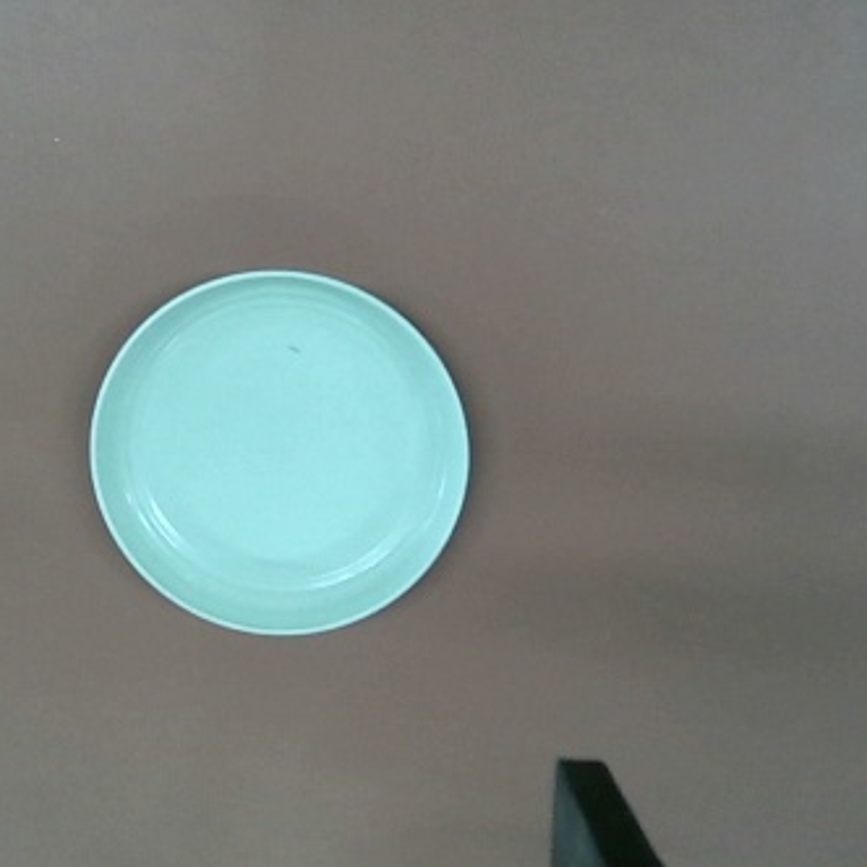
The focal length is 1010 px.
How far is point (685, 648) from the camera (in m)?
0.57
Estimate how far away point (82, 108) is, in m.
0.52
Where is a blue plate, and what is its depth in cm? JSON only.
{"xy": [278, 442], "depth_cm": 55.0}
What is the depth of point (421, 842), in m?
0.61
